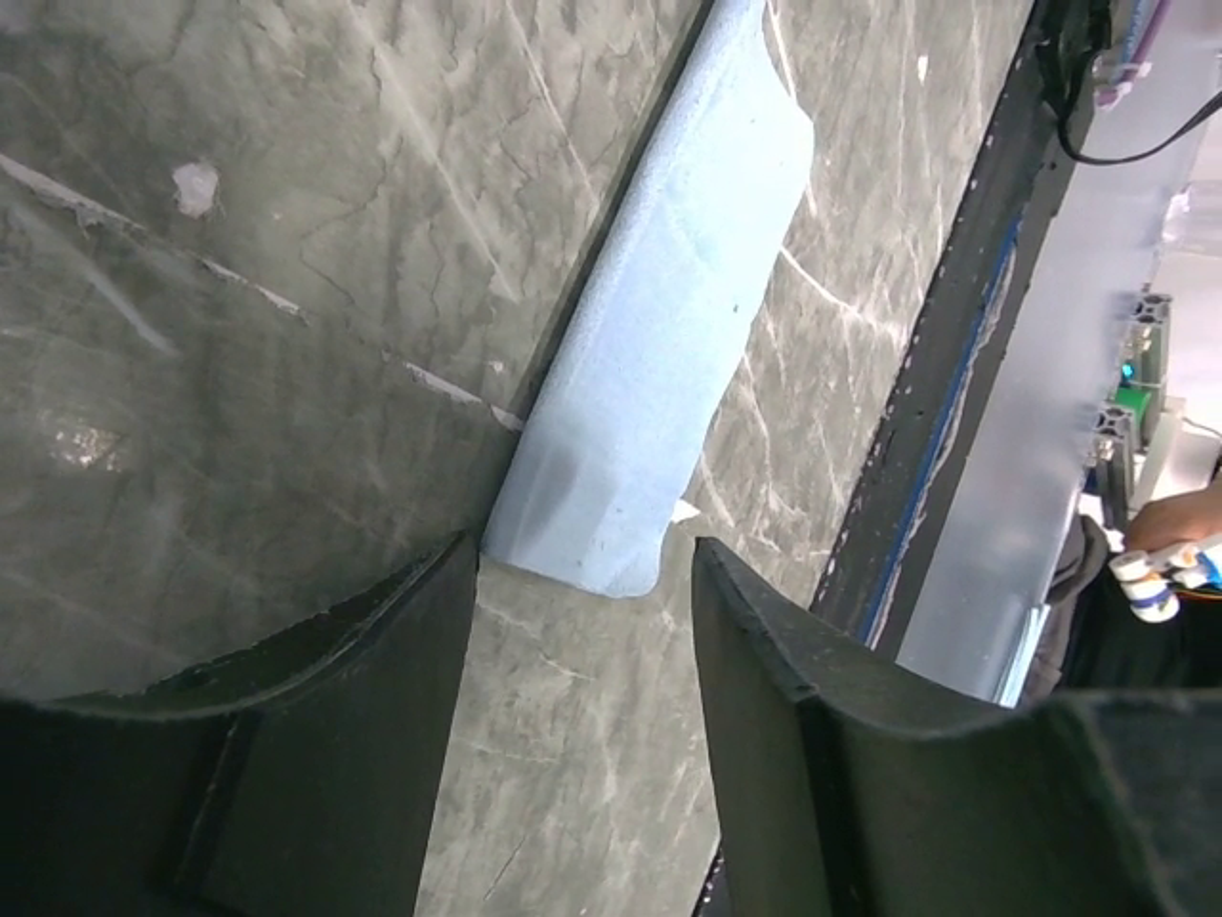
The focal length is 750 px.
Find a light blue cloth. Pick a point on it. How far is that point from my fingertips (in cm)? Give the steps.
Where the fingertips would meet: pixel (578, 552), depth: about 14.9 cm
Light blue cloth: pixel (655, 342), depth: about 17.9 cm
Ahead = object depth - fingertip depth = 17.9 - 14.9 = 3.0 cm
Right of the fingertips: about 1.7 cm
Down from the fingertips: about -4.7 cm
Distance = sqrt(ahead^2 + right^2 + down^2) = sqrt(3.0^2 + 1.7^2 + (-4.7)^2) = 5.8 cm
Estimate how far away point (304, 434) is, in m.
0.122
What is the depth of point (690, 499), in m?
0.212
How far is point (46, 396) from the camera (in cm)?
9.5
